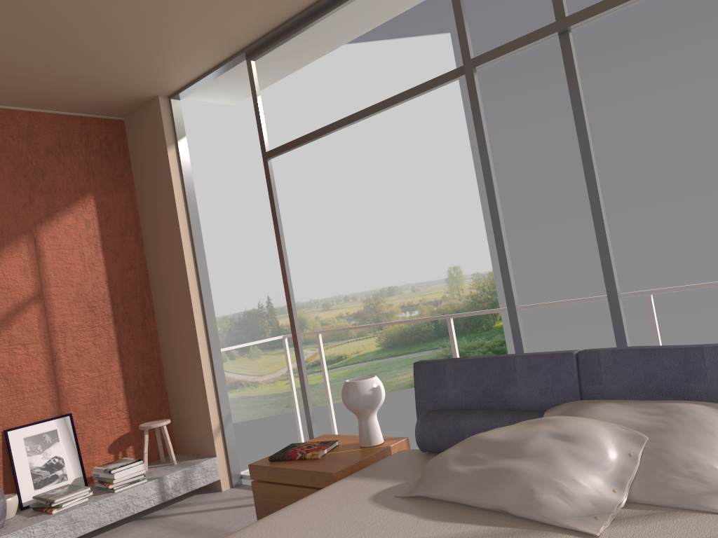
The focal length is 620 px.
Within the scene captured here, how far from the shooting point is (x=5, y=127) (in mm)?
4618

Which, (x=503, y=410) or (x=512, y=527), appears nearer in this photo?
(x=512, y=527)

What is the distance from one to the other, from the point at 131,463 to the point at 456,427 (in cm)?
278

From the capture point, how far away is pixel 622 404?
2207mm

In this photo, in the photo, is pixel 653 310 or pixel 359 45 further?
pixel 359 45

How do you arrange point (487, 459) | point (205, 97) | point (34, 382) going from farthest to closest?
1. point (205, 97)
2. point (34, 382)
3. point (487, 459)

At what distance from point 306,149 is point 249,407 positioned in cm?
926

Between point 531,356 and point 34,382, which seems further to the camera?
point 34,382

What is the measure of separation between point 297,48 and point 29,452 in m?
3.44

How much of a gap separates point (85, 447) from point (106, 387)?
46 centimetres

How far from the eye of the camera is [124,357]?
5.01 meters

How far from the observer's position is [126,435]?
16.2ft

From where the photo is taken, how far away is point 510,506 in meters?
1.92

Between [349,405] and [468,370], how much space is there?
647 millimetres

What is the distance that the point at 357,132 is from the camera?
22.5 meters

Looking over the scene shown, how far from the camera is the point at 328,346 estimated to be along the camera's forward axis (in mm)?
21899

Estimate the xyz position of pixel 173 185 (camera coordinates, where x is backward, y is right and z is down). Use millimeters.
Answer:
(-4920, -1467, -657)

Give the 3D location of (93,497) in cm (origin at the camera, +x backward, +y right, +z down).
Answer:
(-426, -182, 156)

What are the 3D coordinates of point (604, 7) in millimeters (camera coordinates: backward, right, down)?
(-2720, 1075, -1146)

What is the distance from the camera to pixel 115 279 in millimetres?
5059

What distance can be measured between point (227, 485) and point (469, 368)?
2823mm

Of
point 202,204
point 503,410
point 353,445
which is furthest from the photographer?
point 202,204

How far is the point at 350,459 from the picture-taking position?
9.74 ft
